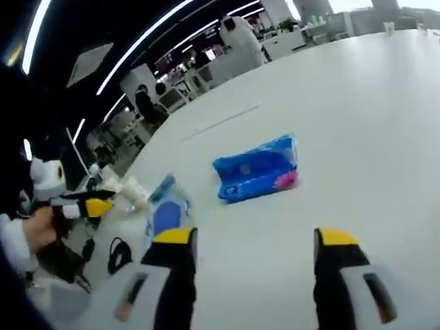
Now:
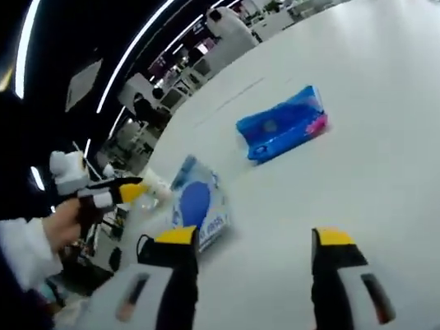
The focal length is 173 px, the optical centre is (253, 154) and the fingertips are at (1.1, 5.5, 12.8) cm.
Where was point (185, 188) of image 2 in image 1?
[160, 205]
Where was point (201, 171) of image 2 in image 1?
[177, 193]
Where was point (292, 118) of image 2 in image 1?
[266, 165]
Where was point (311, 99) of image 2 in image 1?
[287, 151]
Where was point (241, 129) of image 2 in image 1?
[217, 167]
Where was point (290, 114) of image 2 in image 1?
[266, 161]
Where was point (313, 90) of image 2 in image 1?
[291, 143]
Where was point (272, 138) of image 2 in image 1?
[244, 181]
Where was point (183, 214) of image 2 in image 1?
[155, 229]
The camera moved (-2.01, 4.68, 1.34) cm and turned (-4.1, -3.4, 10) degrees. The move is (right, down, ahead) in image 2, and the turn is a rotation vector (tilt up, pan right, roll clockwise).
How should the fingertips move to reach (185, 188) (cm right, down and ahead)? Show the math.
Same point in image 1: (160, 205)
Lens distortion: too large to triangulate
Depth ≈ 33.1 cm
Right of the camera ≈ -13.9 cm
Down from the camera ≈ 7.1 cm
From the fingertips = (right, down, depth) - fingertips = (-13.9, 7.1, 33.1) - (1.1, 5.5, 12.8) = (-15.0, 1.6, 20.3) cm
Between the fingers? no
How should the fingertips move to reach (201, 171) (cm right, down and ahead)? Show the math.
Same point in image 1: (177, 193)
Lens distortion: too large to triangulate
Depth ≈ 31.9 cm
Right of the camera ≈ -9.8 cm
Down from the camera ≈ 3.3 cm
From the fingertips = (right, down, depth) - fingertips = (-9.8, 3.3, 31.9) - (1.1, 5.5, 12.8) = (-10.9, -2.2, 19.1) cm
Between the fingers? no
